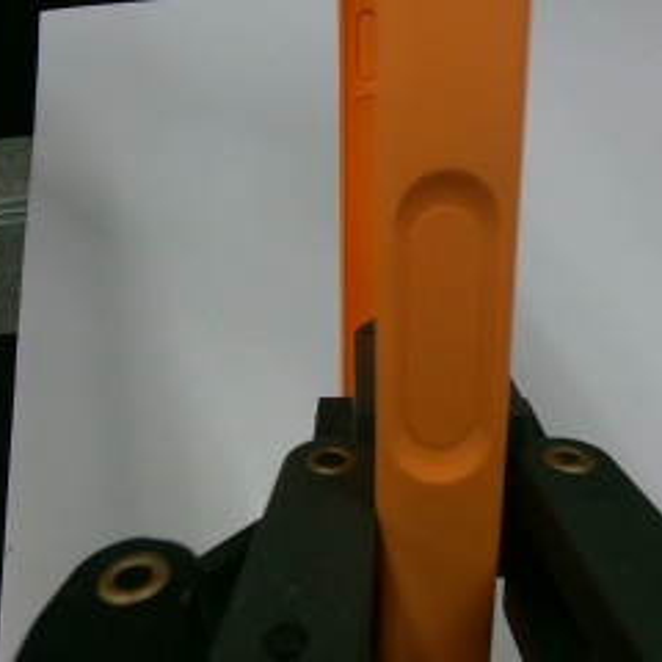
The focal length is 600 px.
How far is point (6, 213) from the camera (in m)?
1.20
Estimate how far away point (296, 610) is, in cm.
5.0
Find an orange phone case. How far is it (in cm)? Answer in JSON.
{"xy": [450, 42], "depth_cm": 5.0}
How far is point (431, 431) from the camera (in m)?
0.06
